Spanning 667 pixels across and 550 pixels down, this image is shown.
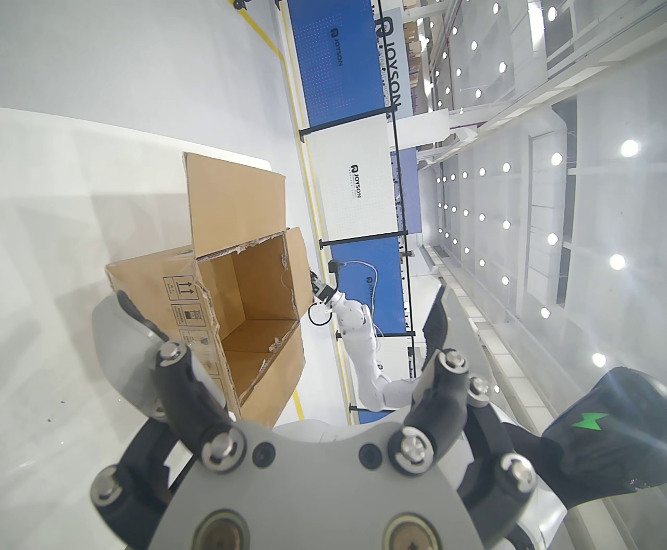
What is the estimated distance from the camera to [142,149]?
408 mm

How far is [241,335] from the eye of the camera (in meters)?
0.595

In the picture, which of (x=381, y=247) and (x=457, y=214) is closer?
(x=381, y=247)

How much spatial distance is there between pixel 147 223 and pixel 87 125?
0.155 m

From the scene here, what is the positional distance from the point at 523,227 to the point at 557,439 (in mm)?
6037

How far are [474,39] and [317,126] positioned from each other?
17.131 ft

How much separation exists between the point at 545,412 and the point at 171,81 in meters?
6.488

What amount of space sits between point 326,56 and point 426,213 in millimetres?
5637

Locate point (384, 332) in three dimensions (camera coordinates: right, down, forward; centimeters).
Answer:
(96.4, 76.7, 363.4)

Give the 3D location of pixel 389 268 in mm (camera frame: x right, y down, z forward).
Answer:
(932, -144, 3287)

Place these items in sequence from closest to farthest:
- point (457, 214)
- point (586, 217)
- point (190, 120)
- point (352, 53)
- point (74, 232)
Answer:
point (74, 232) < point (190, 120) < point (352, 53) < point (586, 217) < point (457, 214)

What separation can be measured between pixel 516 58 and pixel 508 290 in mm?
4503

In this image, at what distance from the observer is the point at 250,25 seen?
80.50 inches

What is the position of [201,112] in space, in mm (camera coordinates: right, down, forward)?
(-695, -990, 1429)

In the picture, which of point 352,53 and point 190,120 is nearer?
point 190,120

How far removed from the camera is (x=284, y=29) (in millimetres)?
2711

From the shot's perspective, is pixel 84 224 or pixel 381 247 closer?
pixel 84 224

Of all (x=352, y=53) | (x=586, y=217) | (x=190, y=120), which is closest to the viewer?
(x=190, y=120)

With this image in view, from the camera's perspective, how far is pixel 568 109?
12.073 ft

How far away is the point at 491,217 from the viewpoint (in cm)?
594.2

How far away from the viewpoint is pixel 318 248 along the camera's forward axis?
11.029 feet

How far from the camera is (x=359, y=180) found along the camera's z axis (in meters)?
3.000

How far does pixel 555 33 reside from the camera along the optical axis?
313.0 cm
